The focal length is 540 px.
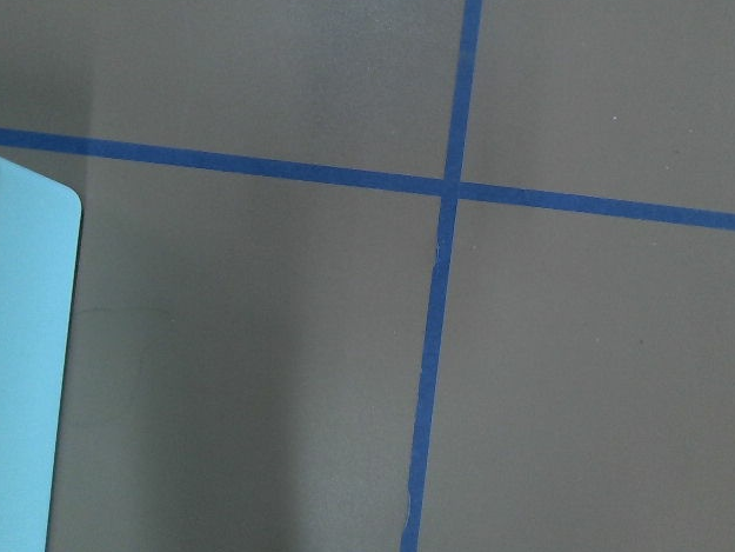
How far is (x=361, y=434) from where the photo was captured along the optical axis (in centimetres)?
33.6

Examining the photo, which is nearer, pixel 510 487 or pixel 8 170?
pixel 8 170

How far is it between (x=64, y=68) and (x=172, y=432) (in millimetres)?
226

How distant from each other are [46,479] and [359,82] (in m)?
0.30

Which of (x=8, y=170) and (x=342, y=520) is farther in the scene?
(x=342, y=520)

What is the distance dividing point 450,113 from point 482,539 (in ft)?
0.87

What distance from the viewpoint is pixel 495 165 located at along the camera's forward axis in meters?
0.33

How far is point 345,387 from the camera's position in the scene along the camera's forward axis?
0.33 metres

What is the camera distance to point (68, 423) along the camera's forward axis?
326 millimetres

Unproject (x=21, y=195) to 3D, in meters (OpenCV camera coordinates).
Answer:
(-0.161, -0.037, 0.252)

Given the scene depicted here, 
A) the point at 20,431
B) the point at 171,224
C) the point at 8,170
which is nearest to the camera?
the point at 8,170

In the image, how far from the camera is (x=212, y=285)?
0.33 meters

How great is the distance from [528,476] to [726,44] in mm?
298

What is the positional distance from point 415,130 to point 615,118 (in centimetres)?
12.5

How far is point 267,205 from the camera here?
327mm

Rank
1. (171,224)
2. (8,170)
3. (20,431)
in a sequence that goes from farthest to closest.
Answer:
(171,224), (20,431), (8,170)

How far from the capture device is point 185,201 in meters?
0.33

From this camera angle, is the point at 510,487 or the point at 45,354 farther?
the point at 510,487

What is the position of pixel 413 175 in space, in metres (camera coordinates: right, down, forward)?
(0.028, -0.061, 0.331)

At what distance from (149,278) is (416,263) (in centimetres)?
16.1

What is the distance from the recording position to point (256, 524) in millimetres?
334

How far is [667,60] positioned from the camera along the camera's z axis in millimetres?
337

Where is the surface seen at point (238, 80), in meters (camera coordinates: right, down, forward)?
(-0.077, -0.117, 0.324)
